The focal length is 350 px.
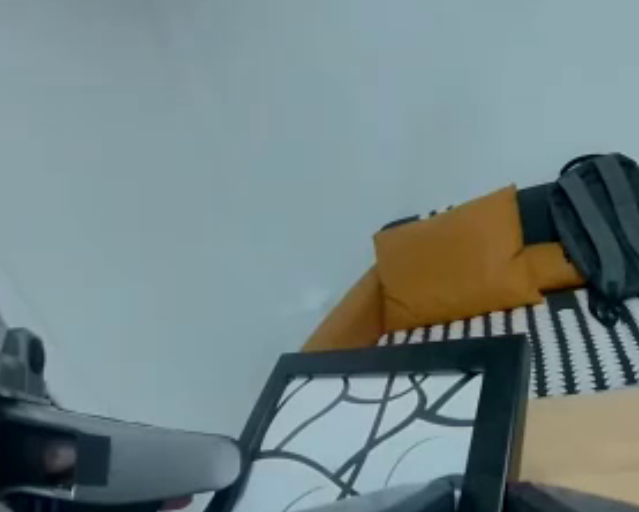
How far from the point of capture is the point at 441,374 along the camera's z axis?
12.3 cm

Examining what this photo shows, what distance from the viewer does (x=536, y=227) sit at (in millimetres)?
938

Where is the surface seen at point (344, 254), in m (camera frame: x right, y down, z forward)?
(0.101, -0.006, 1.487)

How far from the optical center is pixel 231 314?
5.134ft

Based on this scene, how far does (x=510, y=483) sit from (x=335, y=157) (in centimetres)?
133.8

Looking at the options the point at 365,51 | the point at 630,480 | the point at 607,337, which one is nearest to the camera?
the point at 630,480

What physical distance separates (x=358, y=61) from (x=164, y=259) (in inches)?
38.96

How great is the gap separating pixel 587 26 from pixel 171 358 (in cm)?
176.9

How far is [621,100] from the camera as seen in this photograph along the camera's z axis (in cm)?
75.0

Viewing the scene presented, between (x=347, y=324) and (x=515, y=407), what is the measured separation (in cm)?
95.5

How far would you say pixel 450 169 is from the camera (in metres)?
1.13

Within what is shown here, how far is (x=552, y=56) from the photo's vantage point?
32.85 inches

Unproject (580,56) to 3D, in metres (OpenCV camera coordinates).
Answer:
(0.690, -0.646, 0.787)

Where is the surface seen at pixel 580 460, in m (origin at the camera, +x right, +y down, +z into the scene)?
(0.342, 0.288, 0.334)

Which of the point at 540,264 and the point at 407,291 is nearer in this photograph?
the point at 540,264

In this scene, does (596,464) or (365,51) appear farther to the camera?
(365,51)

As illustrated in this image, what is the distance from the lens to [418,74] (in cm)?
108.3

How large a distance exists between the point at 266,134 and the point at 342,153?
0.35 metres

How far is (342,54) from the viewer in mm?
1197

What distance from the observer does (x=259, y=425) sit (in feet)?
0.56

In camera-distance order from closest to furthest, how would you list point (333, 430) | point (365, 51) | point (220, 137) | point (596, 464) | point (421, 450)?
1. point (421, 450)
2. point (333, 430)
3. point (596, 464)
4. point (365, 51)
5. point (220, 137)
